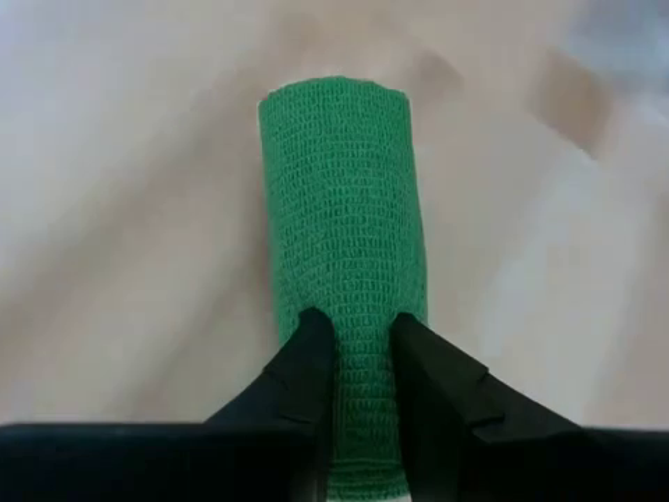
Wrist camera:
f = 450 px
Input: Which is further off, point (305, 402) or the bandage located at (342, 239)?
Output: bandage located at (342, 239)
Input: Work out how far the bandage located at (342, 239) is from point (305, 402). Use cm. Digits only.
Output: 5.1
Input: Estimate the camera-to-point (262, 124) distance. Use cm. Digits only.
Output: 12.8
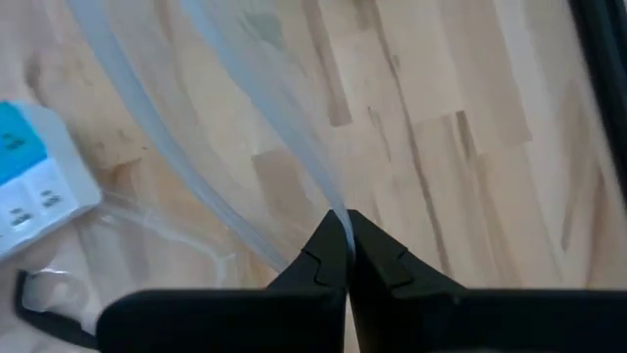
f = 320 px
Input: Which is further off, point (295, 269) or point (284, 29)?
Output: point (284, 29)
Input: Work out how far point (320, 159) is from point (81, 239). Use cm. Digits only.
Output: 22.0
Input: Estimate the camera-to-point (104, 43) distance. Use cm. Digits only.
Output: 27.2
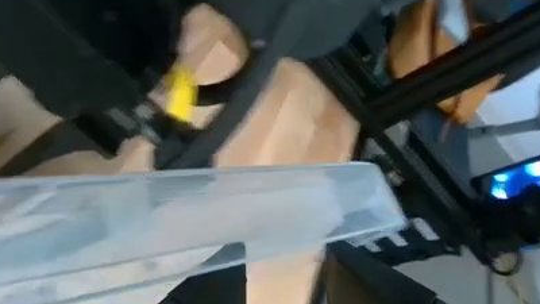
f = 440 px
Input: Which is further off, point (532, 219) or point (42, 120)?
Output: point (532, 219)
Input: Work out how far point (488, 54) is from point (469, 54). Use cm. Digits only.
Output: 1.6
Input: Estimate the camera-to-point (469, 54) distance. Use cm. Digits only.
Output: 43.7
